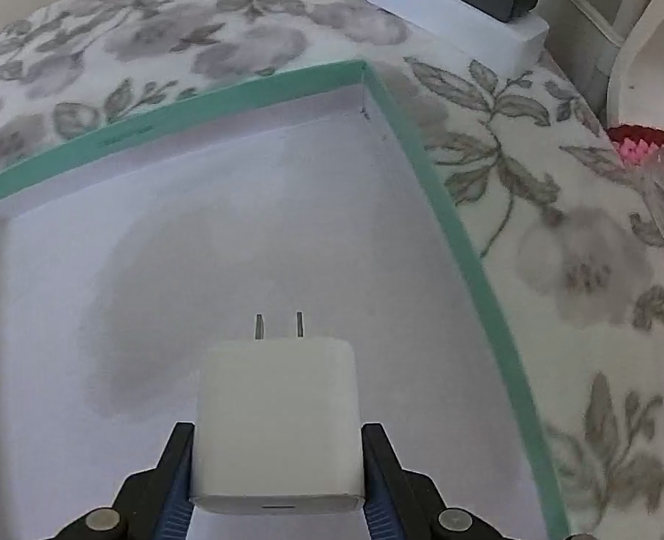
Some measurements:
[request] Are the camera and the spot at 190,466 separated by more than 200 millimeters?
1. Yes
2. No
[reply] 2.
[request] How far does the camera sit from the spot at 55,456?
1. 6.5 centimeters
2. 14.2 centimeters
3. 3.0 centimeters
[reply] 2.
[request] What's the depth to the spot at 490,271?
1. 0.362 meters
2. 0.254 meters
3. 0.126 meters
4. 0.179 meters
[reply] 4.
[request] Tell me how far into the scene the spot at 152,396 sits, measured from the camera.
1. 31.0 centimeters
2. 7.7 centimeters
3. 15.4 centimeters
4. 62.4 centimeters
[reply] 3.
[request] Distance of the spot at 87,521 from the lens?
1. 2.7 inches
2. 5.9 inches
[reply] 1.
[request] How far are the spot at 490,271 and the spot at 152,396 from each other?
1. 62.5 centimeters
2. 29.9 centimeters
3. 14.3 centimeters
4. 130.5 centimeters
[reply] 3.
